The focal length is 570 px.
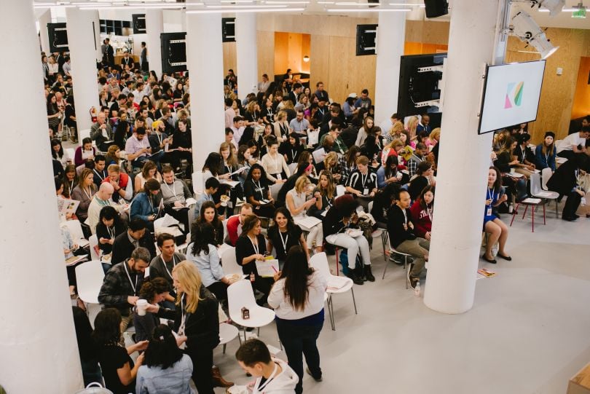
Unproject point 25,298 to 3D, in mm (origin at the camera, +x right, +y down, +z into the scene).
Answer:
(-1834, 693, 3852)

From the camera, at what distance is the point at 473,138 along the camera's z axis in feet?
20.5

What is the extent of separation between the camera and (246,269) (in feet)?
22.1

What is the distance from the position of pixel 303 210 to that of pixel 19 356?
15.3ft

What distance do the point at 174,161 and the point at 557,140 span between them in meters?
9.42

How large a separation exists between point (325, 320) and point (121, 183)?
158 inches

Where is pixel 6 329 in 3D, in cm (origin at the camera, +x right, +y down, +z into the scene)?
(-198, 91, 388)

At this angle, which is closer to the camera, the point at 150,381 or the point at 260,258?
the point at 150,381

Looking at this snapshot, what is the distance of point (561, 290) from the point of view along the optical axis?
24.8 feet

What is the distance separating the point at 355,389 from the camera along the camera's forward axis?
5.51 m

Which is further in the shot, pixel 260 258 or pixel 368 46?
pixel 368 46

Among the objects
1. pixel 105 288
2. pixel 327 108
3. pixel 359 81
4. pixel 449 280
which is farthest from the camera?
pixel 359 81

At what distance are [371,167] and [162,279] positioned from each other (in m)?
5.19

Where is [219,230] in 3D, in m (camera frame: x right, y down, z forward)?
(-0.95, 0.42, 7.18)

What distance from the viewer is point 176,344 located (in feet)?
14.1

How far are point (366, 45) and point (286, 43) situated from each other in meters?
11.7

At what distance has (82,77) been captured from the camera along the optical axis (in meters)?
13.5

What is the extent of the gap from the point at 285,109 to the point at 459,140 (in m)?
8.16

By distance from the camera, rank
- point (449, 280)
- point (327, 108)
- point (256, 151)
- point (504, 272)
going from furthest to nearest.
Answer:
1. point (327, 108)
2. point (256, 151)
3. point (504, 272)
4. point (449, 280)

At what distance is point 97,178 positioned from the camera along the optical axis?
8.80 metres

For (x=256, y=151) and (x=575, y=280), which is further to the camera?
(x=256, y=151)

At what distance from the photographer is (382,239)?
8461 mm

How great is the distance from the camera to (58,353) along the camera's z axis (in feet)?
13.5
